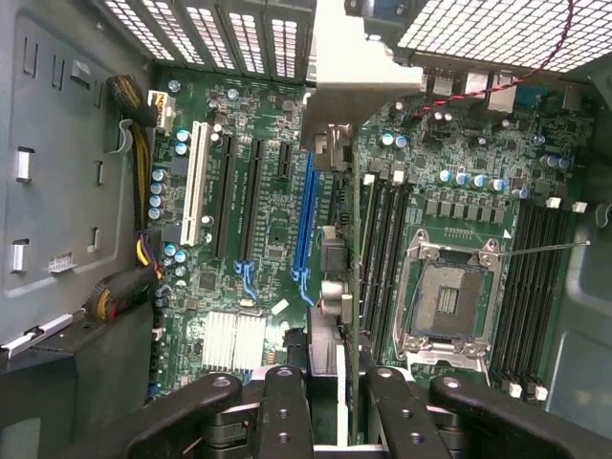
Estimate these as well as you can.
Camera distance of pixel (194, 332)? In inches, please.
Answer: 11.1
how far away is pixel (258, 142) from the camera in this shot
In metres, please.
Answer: 0.265
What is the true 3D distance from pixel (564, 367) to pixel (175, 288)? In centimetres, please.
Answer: 30.1
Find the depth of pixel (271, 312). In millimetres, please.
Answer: 283
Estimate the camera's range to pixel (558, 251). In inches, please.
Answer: 11.2
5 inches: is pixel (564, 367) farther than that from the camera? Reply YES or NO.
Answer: YES
